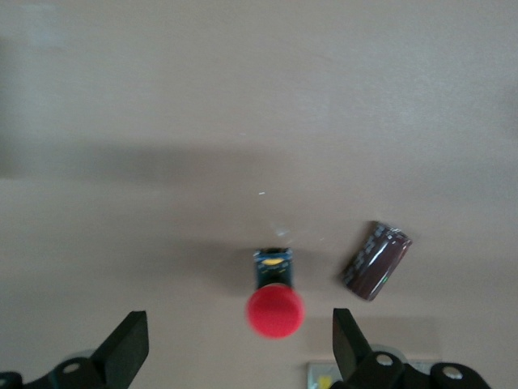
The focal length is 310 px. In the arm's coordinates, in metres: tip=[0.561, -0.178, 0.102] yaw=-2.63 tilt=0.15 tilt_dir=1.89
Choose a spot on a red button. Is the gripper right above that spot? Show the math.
Red button: at (275, 305)
Where the gripper would land: (252, 240)
Gap right in the image ~ 0.018 m
Gap up in the image ~ -0.018 m
Image right, in the arm's axes = (cos(yaw), sin(yaw)) = (cos(-2.63), sin(-2.63)) = (-0.872, -0.490)
Image up, in the arm's axes = (-sin(yaw), cos(yaw)) = (0.490, -0.872)
Move = gap right * image right + gap up * image up = 0.018 * (-0.872, -0.490) + (-0.018) * (0.490, -0.872) = (-0.025, 0.007) m
Target = tip + move = (0.561, -0.178) + (-0.025, 0.007) = (0.536, -0.171) m
Distance to move = sqrt((-0.025)**2 + 0.007**2) = 0.026 m
Lined up (within 0.02 m)? 0.026 >= 0.02, so no
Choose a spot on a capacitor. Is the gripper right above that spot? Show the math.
Capacitor: at (375, 261)
Where the gripper would land: (252, 240)
Gap right in the image ~ 0.100 m
Gap up in the image ~ -0.012 m
Image right, in the arm's axes = (cos(yaw), sin(yaw)) = (cos(-2.63), sin(-2.63)) = (-0.872, -0.490)
Image up, in the arm's axes = (-sin(yaw), cos(yaw)) = (0.490, -0.872)
Move = gap right * image right + gap up * image up = 0.100 * (-0.872, -0.490) + (-0.012) * (0.490, -0.872) = (-0.093, -0.039) m
Target = tip + move = (0.561, -0.178) + (-0.093, -0.039) = (0.468, -0.217) m
Distance to move = sqrt((-0.093)**2 + (-0.039)**2) = 0.101 m
Lined up (within 0.02 m)? 0.101 >= 0.02, so no
